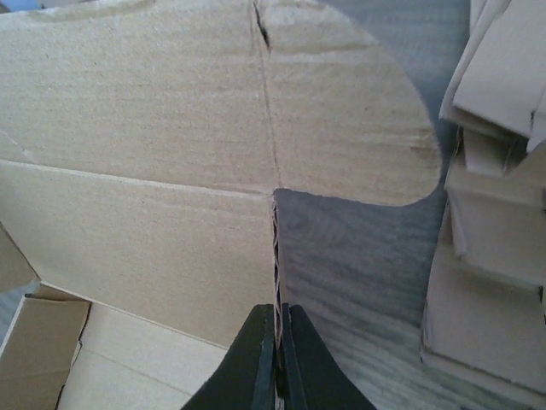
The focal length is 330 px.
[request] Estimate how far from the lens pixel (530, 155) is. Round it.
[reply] 6 in.
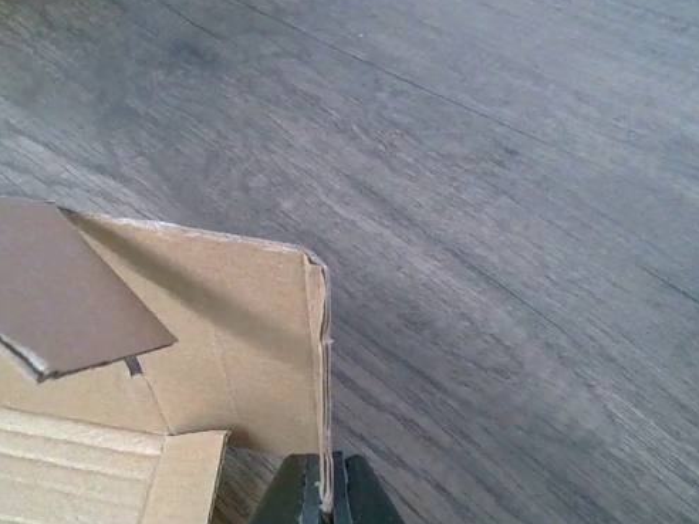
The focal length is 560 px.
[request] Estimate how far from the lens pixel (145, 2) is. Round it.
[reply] 13 in.
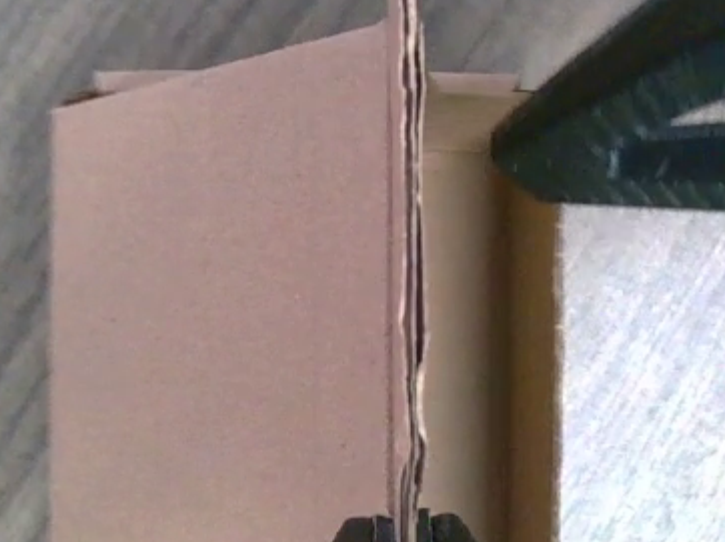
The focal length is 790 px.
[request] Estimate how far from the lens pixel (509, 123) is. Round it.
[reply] 4 in.
